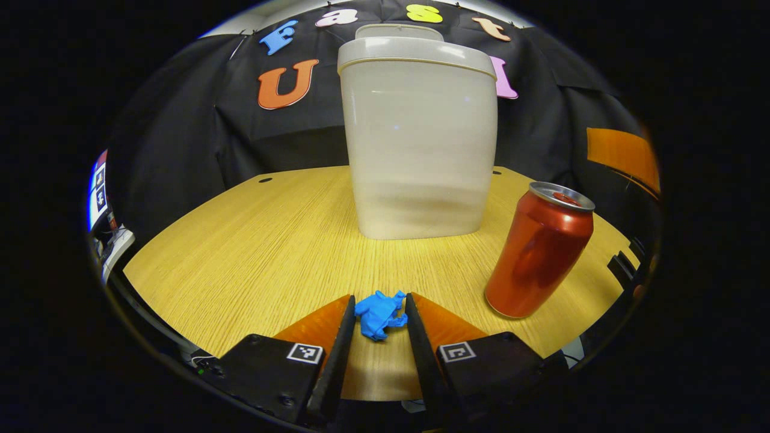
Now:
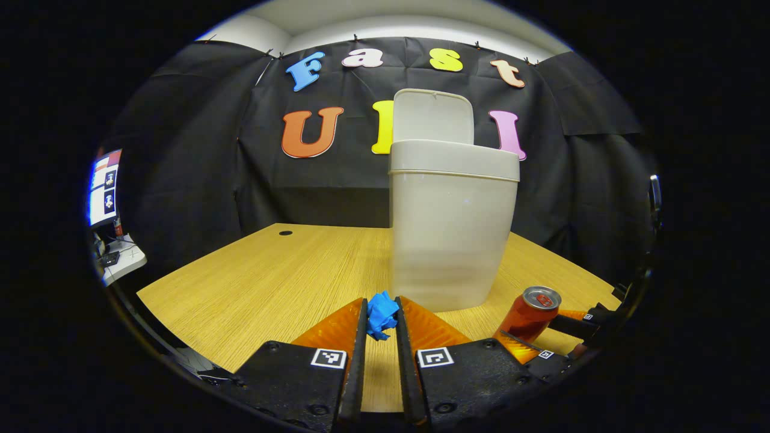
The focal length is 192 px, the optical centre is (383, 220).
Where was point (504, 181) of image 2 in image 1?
[474, 71]
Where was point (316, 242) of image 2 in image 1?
[293, 183]
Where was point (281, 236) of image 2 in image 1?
[261, 184]
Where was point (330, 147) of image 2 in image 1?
[306, 93]
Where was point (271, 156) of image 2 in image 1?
[248, 113]
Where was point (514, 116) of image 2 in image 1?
[501, 61]
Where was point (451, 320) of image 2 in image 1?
[435, 252]
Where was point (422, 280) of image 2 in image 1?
[389, 187]
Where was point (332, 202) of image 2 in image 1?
[312, 146]
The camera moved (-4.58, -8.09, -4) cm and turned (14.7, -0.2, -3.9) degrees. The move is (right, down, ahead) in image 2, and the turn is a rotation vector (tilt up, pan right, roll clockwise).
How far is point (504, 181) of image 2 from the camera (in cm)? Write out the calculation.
Same point in image 1: (474, 71)
Lens distortion: too large to triangulate
Depth by eye ≈ 20.6 cm
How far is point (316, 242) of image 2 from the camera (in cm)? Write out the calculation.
Same point in image 1: (293, 183)
Lens distortion: too large to triangulate
Depth by eye ≈ 55.1 cm
